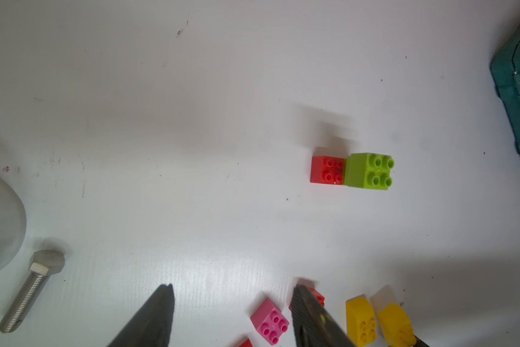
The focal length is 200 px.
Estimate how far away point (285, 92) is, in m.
0.245
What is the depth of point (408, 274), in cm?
32.8
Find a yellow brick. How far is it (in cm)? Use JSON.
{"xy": [361, 324], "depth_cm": 27.5}
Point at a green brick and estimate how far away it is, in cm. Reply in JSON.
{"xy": [367, 168], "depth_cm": 22.3}
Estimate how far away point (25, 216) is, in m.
0.177
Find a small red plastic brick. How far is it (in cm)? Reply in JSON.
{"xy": [327, 167], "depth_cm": 24.4}
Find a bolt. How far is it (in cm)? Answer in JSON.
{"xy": [47, 261], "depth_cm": 17.0}
